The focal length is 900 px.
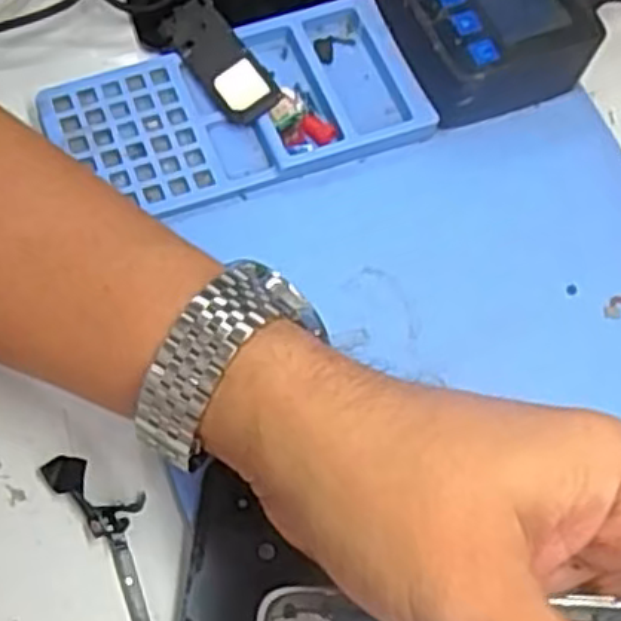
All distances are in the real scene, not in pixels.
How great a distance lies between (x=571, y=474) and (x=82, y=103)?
235 mm

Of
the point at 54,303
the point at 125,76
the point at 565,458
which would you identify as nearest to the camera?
the point at 565,458

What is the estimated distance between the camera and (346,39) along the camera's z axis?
1.294 ft

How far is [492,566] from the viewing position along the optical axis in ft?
0.724

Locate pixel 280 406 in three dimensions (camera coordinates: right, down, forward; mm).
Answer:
(-9, 26, 245)

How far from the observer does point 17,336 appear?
275mm

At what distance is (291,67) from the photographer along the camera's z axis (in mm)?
386

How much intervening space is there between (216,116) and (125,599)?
191mm

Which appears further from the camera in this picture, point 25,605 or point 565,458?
point 25,605

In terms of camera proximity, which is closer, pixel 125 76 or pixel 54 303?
pixel 54 303

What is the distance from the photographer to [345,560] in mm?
232

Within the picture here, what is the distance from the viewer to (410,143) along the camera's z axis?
1.248ft

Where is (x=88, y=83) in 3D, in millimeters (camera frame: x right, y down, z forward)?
(-91, -92, 362)

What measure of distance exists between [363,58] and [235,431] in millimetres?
204

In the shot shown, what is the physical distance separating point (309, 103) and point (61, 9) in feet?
0.371

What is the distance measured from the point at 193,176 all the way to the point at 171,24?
7.2 cm

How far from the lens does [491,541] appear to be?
0.222 m

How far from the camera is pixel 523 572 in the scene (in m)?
0.224

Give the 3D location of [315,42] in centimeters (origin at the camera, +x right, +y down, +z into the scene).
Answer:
(0.0, -11.2, 39.0)

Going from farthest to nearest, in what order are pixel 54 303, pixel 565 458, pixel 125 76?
pixel 125 76 > pixel 54 303 > pixel 565 458

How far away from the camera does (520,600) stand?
22.1 cm

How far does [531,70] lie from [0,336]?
0.234 metres
